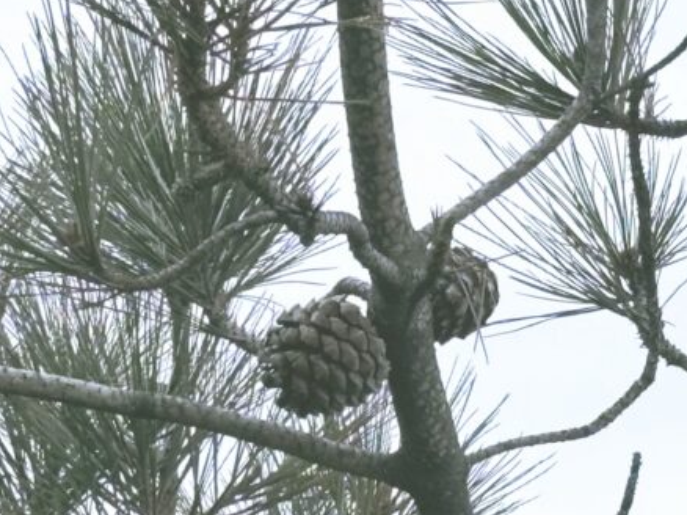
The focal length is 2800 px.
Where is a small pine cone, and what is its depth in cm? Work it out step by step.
Location: (325, 357)
Endpoints: (262, 374), (383, 341)
Apparent size = √((383 − 262)² + (374 − 341)²) = 125 px
Physical size ≈ 8.1 cm
Distance from the camera = focal length × physical size ÷ apparent size = 2800 × 8.1 ÷ 125 = 181.4 cm
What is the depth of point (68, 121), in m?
1.644
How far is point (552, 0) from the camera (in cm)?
187.9
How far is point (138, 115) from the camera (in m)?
1.705
